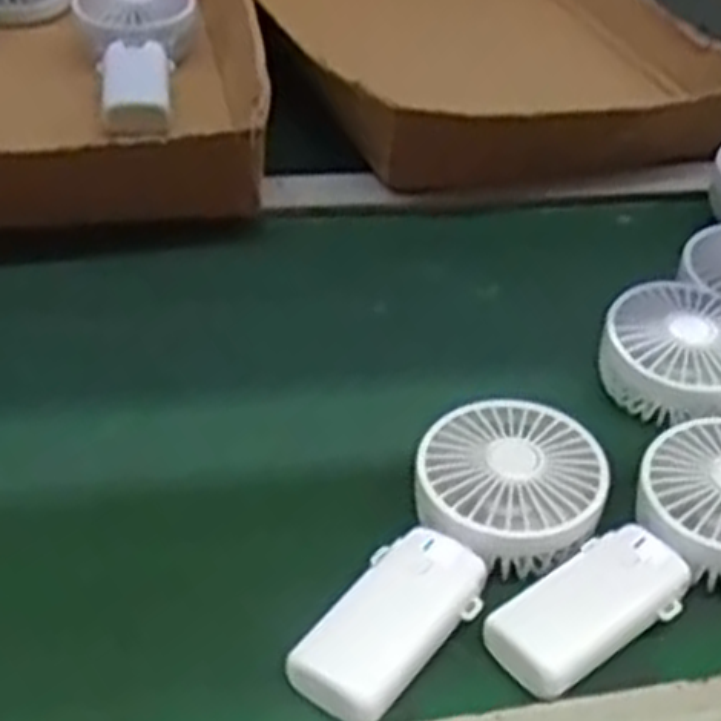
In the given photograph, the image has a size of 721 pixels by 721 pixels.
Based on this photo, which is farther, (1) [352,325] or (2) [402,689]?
(1) [352,325]

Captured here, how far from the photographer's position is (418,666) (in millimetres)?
471

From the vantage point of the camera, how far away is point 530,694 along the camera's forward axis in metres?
0.483

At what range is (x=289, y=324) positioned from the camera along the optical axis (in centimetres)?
67.4

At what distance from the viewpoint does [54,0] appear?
0.939m

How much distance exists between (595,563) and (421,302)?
246 millimetres

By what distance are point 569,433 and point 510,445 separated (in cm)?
3.5

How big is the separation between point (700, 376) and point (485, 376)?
12.2 centimetres

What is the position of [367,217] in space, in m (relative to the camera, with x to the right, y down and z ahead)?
(0.005, -0.092, 0.774)

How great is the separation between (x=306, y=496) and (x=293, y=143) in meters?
0.379

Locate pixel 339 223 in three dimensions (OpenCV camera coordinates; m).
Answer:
(-0.012, -0.086, 0.759)

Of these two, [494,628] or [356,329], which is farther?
[356,329]

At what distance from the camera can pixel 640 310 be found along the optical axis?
623mm

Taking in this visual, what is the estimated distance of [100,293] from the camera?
26.16 inches

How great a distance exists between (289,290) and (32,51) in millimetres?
344

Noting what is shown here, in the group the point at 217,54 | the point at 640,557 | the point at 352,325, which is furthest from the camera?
the point at 217,54

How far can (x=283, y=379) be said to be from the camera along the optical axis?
63.7cm

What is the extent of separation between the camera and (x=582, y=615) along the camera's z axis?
488 millimetres

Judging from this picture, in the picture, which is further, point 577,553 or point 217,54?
point 217,54

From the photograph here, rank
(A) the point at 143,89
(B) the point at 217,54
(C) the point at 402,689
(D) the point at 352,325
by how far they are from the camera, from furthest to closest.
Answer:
(B) the point at 217,54
(A) the point at 143,89
(D) the point at 352,325
(C) the point at 402,689

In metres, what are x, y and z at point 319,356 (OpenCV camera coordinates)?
(-0.022, -0.002, 0.657)

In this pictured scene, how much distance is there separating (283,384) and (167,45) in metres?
0.354

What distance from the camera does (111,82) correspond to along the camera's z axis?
2.709ft
